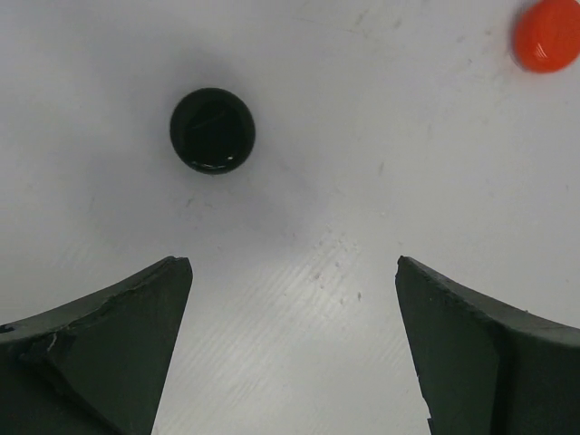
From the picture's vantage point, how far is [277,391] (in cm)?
25.0

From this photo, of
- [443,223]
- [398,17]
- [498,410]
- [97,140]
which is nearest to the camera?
[498,410]

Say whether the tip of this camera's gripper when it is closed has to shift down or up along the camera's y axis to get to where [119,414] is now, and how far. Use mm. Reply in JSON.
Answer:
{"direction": "down", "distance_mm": 33}

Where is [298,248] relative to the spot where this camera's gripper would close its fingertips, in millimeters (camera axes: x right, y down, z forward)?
(5, 1, 90)

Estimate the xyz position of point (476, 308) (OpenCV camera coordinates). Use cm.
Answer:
(4.7, 2.2, 8.9)

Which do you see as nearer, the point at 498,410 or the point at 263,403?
the point at 498,410

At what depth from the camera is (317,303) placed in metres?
0.247

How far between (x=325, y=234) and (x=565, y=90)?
0.705ft

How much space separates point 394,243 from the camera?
25.3 centimetres

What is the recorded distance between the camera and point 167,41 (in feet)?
0.676

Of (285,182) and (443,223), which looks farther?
(443,223)

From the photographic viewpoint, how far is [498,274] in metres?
0.275

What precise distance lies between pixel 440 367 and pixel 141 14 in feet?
0.752

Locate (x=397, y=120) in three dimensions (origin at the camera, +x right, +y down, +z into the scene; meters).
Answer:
(0.073, -0.068, 0.241)

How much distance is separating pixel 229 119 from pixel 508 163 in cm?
20.8

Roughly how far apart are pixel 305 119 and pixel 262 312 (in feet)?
0.429

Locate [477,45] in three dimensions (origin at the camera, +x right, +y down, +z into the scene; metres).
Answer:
(0.131, -0.123, 0.246)

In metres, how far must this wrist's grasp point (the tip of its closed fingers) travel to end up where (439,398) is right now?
0.072

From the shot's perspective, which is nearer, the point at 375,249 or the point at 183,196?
the point at 183,196

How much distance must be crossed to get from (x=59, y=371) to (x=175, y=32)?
197 millimetres

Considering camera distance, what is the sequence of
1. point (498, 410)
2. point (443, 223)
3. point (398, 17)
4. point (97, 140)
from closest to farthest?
point (498, 410) < point (97, 140) < point (398, 17) < point (443, 223)

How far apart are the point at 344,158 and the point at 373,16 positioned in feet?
0.305

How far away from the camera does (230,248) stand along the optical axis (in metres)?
0.230

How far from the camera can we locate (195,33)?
0.209 meters

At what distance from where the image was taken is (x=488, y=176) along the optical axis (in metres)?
0.262

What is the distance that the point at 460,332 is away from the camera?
89 mm

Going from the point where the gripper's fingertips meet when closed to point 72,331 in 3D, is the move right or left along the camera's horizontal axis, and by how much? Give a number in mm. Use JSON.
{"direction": "left", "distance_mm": 46}
